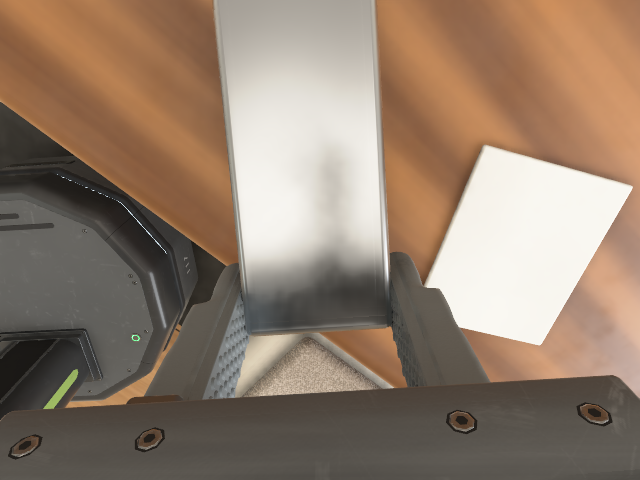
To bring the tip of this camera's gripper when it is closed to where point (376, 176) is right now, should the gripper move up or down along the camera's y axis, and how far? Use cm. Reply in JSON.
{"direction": "up", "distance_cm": 3.6}

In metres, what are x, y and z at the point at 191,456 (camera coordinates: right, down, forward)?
(-0.020, 0.033, 0.064)

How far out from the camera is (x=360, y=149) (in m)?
0.129

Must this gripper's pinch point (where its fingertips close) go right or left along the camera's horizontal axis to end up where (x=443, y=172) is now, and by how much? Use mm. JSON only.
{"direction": "right", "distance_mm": 61}

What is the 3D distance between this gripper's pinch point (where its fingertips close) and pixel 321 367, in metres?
0.736

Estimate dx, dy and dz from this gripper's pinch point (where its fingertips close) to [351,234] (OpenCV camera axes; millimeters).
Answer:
(11, -18, -30)

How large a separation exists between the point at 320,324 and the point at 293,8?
0.098 metres

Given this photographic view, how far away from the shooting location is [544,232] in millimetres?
214

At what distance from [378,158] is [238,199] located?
46mm

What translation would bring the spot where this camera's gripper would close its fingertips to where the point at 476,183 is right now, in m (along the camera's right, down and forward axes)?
(0.077, -0.043, 0.040)

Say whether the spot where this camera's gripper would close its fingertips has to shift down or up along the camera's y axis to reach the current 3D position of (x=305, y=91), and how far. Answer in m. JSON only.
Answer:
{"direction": "up", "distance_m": 0.061}

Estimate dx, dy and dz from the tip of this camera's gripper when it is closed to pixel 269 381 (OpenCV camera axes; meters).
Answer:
(-0.105, 0.282, 0.712)

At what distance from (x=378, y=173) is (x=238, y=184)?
44mm

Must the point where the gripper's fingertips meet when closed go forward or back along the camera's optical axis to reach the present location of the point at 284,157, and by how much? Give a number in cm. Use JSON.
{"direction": "back", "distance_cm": 3.3}

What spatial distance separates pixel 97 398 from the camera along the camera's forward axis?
0.924 metres

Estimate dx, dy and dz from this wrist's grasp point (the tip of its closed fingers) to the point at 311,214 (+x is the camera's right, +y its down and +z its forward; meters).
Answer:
(-0.002, -0.024, -0.031)

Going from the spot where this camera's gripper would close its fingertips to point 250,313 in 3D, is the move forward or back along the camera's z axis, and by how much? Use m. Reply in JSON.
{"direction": "back", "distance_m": 0.025}

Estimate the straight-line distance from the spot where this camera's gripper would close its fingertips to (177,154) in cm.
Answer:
9.6

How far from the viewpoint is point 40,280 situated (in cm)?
80.0

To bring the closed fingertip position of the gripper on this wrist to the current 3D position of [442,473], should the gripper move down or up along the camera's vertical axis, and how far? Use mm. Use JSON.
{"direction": "down", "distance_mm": 17}
